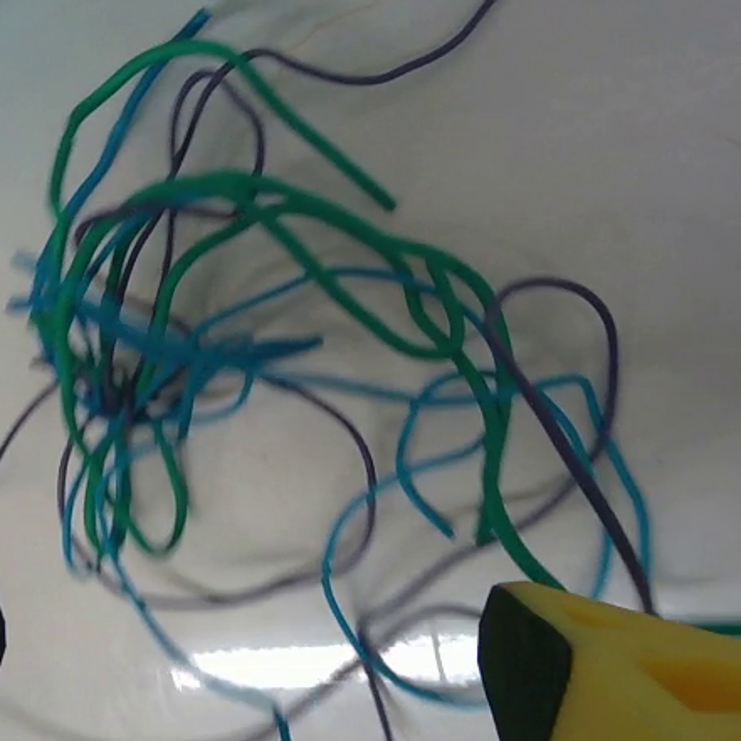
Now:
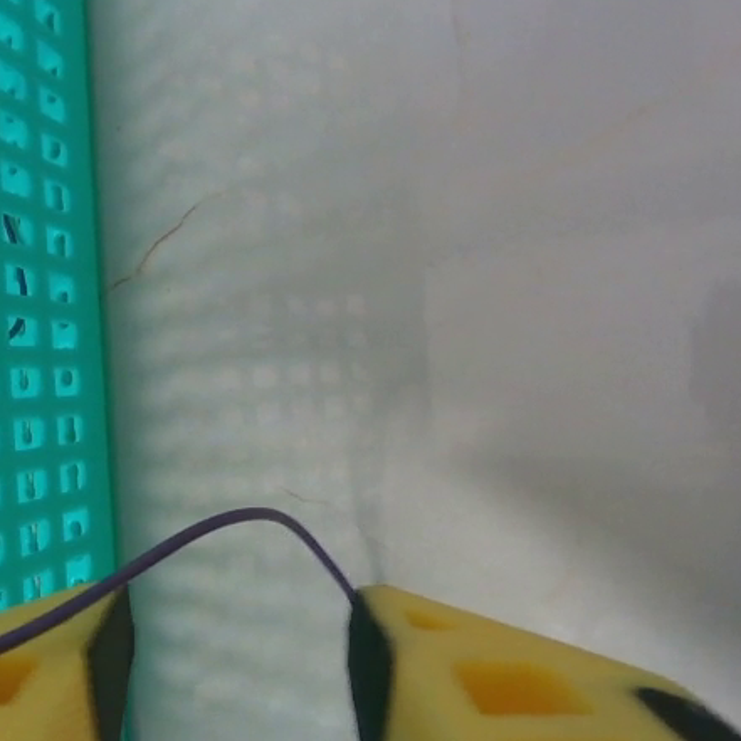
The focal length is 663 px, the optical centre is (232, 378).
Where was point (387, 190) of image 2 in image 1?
out of view
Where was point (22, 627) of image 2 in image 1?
on the gripper
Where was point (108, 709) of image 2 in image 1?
on the gripper
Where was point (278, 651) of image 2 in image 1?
out of view
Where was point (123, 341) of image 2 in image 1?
out of view
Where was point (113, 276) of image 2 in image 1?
out of view
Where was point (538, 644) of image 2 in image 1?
on the gripper
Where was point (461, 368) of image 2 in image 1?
out of view
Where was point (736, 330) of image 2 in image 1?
out of view
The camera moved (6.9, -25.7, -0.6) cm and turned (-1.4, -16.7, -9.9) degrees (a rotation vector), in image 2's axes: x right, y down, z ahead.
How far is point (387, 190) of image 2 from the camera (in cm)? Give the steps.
In image 1: out of view, so can't triangulate
Depth by eye ≈ 12.0 cm
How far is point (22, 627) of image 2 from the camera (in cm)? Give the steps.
In image 1: it moves with the camera, so can't triangulate
Depth by eye ≈ 7.4 cm
